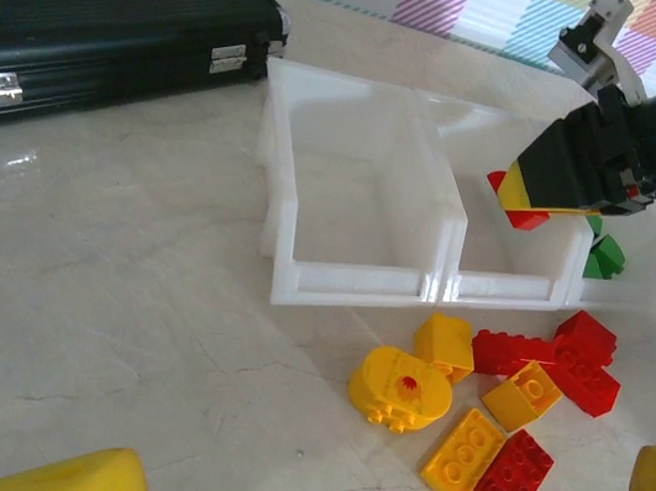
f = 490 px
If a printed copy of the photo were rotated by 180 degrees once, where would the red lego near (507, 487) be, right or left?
Left
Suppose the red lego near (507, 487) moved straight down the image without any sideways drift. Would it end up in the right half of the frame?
Yes
